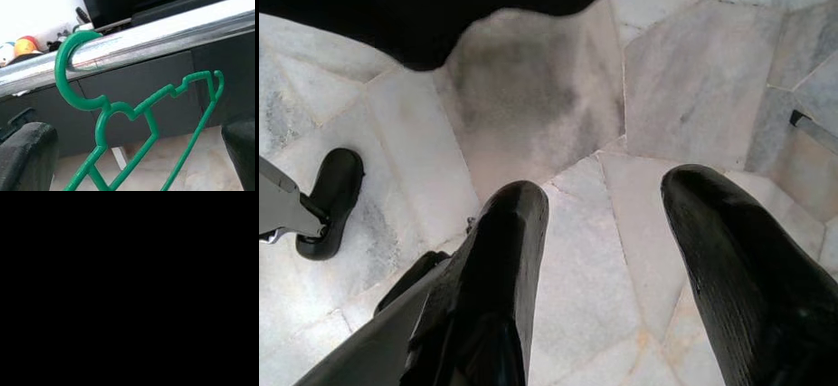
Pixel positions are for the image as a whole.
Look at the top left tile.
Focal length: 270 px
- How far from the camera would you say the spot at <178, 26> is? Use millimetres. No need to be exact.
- around 151 millimeters
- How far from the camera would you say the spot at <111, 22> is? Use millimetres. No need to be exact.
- around 1073 millimeters
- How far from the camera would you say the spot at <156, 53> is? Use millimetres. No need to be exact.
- around 167 millimeters
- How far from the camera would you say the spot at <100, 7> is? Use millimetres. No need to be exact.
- around 1043 millimeters
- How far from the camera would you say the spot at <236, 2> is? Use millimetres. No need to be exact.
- around 142 millimeters
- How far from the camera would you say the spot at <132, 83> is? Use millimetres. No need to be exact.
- around 889 millimeters
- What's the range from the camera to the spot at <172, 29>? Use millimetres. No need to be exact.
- around 152 millimeters
